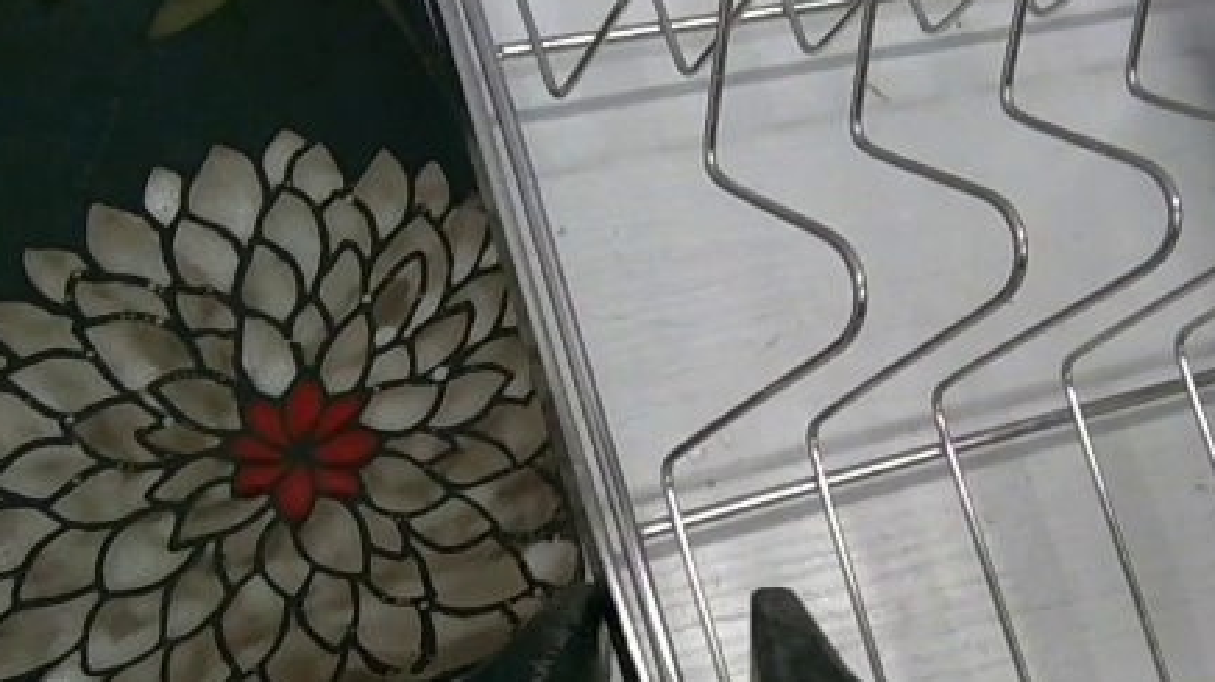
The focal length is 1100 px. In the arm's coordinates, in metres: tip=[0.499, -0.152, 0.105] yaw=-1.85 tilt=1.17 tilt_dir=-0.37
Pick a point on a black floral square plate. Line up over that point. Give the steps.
Black floral square plate: at (210, 491)
Spot straight below the gripper: (615, 673)
Gap right in the picture ~ -0.084 m
Gap up in the picture ~ 0.034 m
Picture right, in the arm's axes = (cos(yaw), sin(yaw)) = (cos(-1.85), sin(-1.85)) = (-0.276, -0.961)
Picture up, in the arm's axes = (-sin(yaw), cos(yaw)) = (0.961, -0.276)
Move = gap right * picture right + gap up * picture up = -0.084 * (-0.276, -0.961) + 0.034 * (0.961, -0.276) = (0.056, 0.071) m
Goal = tip + move = (0.499, -0.152) + (0.056, 0.071) = (0.555, -0.081) m
Length of the move = sqrt(0.056**2 + 0.071**2) = 0.090 m
Lined up before the move (within 0.02 m)? 0.090 >= 0.02, so no
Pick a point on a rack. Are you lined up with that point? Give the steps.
Rack: at (957, 279)
Spot straight below the gripper: (615, 673)
Gap right in the picture ~ 0.082 m
Gap up in the picture ~ 0.098 m
Picture right, in the arm's axes = (cos(yaw), sin(yaw)) = (cos(-1.85), sin(-1.85)) = (-0.276, -0.961)
Picture up, in the arm's axes = (-sin(yaw), cos(yaw)) = (0.961, -0.276)
Move = gap right * picture right + gap up * picture up = 0.082 * (-0.276, -0.961) + 0.098 * (0.961, -0.276) = (0.072, -0.106) m
Goal = tip + move = (0.499, -0.152) + (0.072, -0.106) = (0.571, -0.258) m
Length of the move = sqrt(0.072**2 + (-0.106)**2) = 0.128 m
Lined up (within 0.02 m)? 0.128 >= 0.02, so no
